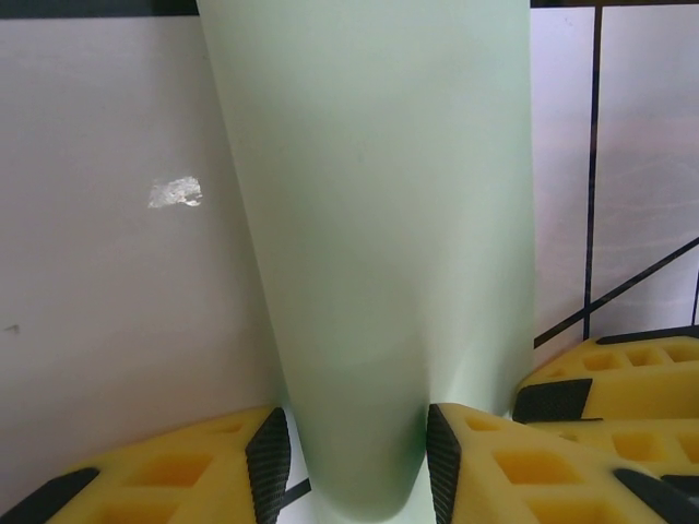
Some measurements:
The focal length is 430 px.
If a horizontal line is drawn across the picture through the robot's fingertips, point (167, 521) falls below it.
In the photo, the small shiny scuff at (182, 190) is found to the left of the gripper.
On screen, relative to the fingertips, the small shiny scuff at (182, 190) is higher.
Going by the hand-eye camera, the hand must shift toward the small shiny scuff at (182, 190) up.
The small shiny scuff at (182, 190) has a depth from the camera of 7 cm.
